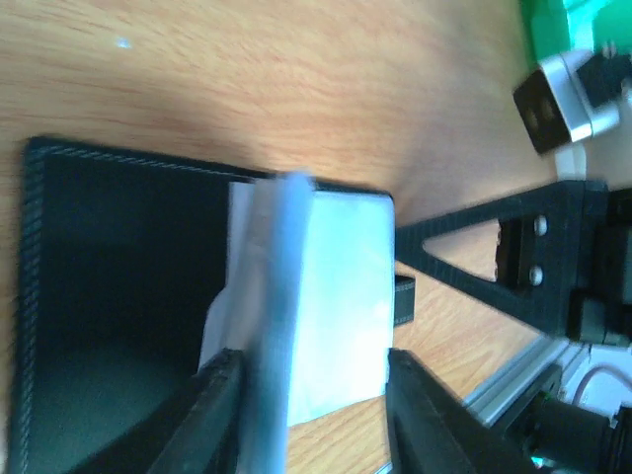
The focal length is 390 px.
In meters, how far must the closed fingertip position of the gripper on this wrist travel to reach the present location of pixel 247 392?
0.020

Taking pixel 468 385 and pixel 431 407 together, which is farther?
pixel 468 385

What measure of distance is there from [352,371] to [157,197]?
0.109m

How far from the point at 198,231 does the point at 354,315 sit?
7.9 cm

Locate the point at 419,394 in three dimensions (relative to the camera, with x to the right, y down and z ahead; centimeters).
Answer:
(2.0, 3.1, 7.4)

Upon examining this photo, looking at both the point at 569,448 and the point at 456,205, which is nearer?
the point at 456,205

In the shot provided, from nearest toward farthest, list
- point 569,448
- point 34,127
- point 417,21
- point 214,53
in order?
point 34,127 < point 214,53 < point 417,21 < point 569,448

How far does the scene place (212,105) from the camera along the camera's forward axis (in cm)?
13.0

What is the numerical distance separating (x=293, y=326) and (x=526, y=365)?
0.389 m

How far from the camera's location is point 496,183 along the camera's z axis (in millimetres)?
305

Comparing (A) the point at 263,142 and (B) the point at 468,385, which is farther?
(B) the point at 468,385

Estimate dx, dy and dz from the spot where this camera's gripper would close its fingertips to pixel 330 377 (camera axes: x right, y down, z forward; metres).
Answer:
(0.007, 0.026, 0.065)

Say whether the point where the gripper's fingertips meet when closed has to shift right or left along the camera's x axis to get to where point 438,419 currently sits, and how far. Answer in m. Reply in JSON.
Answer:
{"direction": "right", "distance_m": 0.021}

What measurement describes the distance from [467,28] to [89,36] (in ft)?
0.768

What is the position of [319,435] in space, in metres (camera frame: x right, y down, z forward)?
(0.003, 0.095, 0.181)

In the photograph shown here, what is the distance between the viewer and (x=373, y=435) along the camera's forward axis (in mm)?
213

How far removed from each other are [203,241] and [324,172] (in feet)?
0.214

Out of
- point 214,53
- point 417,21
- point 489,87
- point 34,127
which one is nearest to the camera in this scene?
point 34,127

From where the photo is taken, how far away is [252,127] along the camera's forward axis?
0.465ft

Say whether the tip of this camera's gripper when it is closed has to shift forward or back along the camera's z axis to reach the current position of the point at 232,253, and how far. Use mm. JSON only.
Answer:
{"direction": "forward", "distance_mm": 39}

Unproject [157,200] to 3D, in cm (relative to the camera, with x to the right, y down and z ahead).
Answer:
(-4.7, -1.0, 11.7)

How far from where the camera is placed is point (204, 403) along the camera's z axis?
0.234 feet

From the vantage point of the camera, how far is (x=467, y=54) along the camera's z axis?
0.254 meters

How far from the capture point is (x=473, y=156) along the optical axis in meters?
0.272

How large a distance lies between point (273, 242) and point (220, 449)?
2.03 inches

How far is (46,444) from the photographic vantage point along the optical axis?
0.100 m

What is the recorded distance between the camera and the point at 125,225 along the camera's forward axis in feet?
0.363
